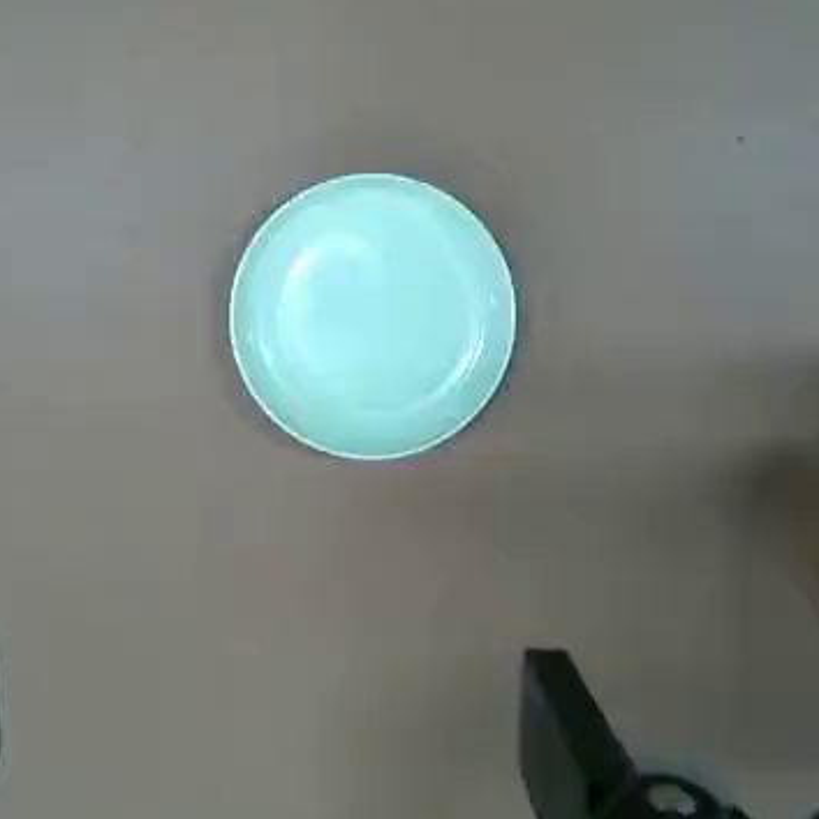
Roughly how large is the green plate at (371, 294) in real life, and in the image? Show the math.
Real size: about 20.0 cm
Edge pixels: (372, 174), (372, 459)
Size in pixels = 459 - 174 = 285 px
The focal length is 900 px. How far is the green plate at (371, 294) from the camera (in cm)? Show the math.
Depth = focal length * real size / size in pixels = 900 * 20.0 / 285 = 63.2 cm
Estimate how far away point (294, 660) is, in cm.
68.0
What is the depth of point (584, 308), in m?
0.647
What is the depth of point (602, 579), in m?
0.666
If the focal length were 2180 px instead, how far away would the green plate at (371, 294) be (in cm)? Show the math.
Depth = focal length * real size / size in pixels = 2180 * 20.0 / 285 = 153.0 cm
